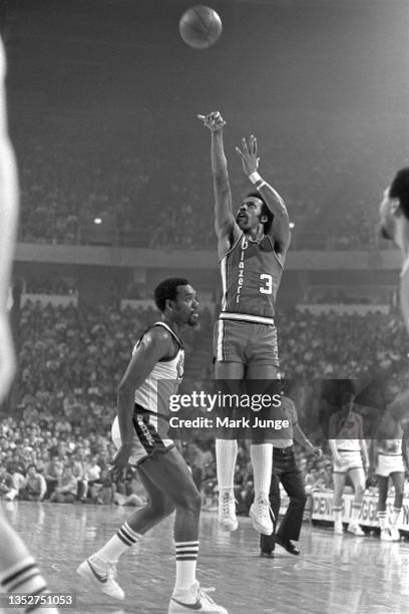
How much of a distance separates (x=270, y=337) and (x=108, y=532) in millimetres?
5657

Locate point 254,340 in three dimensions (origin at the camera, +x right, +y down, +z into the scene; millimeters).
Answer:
(365, 247, 6961)

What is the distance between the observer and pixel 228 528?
258 inches

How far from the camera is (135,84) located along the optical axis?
1271 inches

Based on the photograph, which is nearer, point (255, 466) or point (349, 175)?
point (255, 466)

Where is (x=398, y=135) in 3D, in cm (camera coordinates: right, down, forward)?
(659, -581, 3212)

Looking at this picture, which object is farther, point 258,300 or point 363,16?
point 363,16

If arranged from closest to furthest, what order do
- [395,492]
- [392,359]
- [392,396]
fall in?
[395,492] → [392,396] → [392,359]

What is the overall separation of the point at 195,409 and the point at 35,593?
10.3m

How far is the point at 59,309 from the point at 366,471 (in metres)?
15.7

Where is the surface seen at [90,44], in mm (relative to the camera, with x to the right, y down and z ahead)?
(-3802, -8759, 31578)

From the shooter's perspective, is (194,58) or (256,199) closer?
(256,199)

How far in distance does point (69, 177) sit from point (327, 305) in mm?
9840

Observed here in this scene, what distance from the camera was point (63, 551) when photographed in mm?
8891

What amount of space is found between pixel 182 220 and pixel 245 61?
5.76 metres

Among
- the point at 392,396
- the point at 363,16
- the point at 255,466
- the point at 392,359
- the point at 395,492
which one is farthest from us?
the point at 363,16

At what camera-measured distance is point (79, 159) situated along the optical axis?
1276 inches

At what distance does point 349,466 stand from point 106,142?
2180 cm

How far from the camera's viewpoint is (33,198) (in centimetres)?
3161

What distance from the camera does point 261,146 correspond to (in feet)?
108

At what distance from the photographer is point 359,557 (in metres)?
9.60

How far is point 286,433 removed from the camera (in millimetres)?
7895

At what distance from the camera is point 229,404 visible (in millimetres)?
7074
